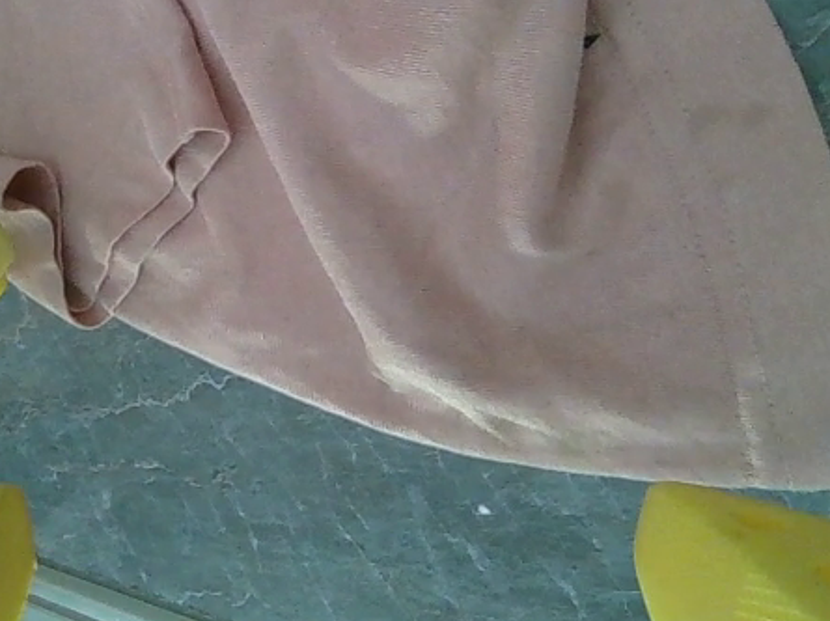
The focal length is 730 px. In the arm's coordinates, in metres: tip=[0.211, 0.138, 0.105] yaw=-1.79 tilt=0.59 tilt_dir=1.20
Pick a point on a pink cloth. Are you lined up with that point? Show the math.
Pink cloth: pixel (250, 58)
Where the gripper would land: (552, 282)
Gap right in the image ≈ -0.069 m
Gap up in the image ≈ 0.046 m
Image right, in the arm's axes = (cos(yaw), sin(yaw)) = (cos(-1.79), sin(-1.79)) = (-0.217, -0.976)
Image up, in the arm's axes = (-sin(yaw), cos(yaw)) = (0.976, -0.217)
Move = gap right × image right + gap up × image up = -0.069 × (-0.217, -0.976) + 0.046 × (0.976, -0.217) = (0.060, 0.057) m
New position = tip + move = (0.211, 0.138) + (0.060, 0.057) = (0.271, 0.195) m
Distance to move = √(0.060² + 0.057²) = 0.083 m
Lined up (within 0.02 m)? 0.083 ≥ 0.02, so no
